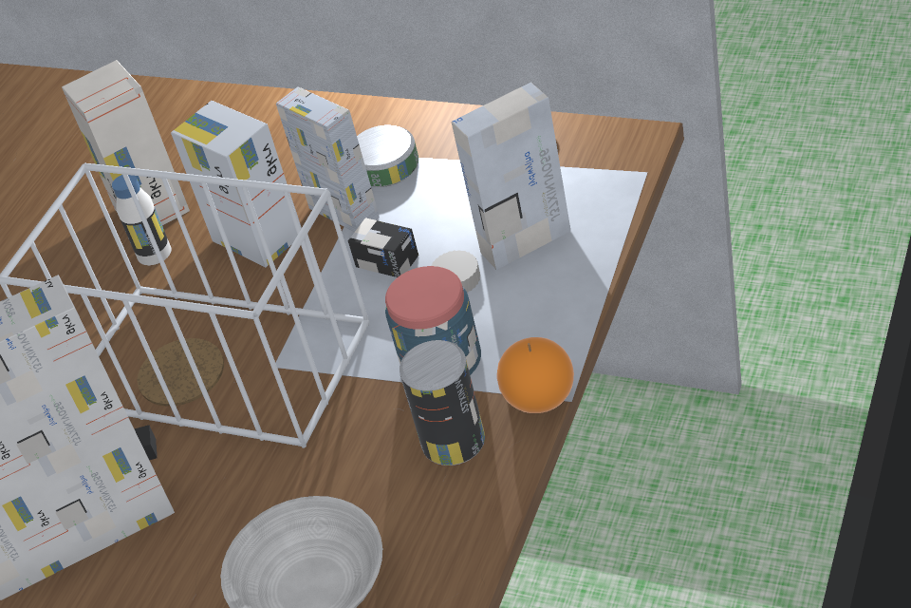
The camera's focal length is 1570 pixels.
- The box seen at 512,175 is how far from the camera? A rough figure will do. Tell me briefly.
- The box seen at 512,175 lies at roughly 6 ft from the camera.
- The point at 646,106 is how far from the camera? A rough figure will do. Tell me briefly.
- The point at 646,106 lies at roughly 7 ft from the camera.
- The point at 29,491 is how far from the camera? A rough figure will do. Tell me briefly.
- The point at 29,491 lies at roughly 5 ft from the camera.
